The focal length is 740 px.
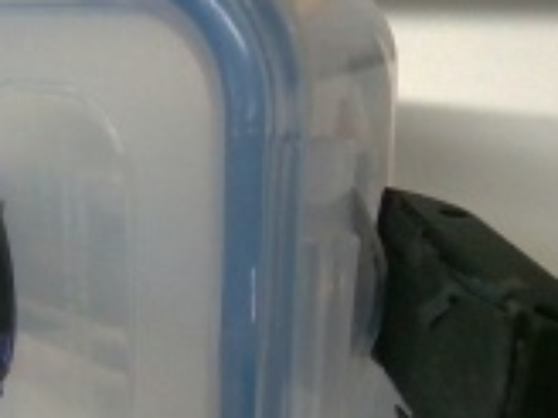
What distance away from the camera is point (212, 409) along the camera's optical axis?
0.08 metres

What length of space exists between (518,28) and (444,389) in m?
0.14

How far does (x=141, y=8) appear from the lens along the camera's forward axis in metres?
0.07

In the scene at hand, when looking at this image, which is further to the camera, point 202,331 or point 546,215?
point 546,215

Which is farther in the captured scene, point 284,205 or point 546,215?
point 546,215

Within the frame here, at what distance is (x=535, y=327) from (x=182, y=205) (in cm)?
3.4

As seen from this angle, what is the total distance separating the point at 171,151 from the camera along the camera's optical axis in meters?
0.07

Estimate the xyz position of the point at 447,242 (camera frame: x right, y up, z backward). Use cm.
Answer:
(1.8, -0.4, -8.7)

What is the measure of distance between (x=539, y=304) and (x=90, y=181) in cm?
4.6

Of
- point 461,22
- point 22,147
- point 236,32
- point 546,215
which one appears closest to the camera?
point 236,32

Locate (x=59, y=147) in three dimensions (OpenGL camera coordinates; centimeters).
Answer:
(-2.5, 0.7, -8.3)

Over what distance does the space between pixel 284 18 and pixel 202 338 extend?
32 mm

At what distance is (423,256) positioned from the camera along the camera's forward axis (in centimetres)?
9.0

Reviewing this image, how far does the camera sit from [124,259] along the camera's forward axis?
0.263 ft

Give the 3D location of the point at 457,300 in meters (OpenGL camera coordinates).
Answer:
(0.018, -0.010, -0.083)

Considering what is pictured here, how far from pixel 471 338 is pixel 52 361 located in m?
0.05

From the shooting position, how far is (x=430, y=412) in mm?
88

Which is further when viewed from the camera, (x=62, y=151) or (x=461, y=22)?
(x=461, y=22)

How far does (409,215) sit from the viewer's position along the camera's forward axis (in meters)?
0.10

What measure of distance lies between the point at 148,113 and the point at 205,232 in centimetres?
1.3

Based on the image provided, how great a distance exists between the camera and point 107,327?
0.08 m

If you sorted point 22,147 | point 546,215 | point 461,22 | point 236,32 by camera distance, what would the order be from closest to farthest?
point 236,32, point 22,147, point 546,215, point 461,22

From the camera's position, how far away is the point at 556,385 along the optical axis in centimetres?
7.5
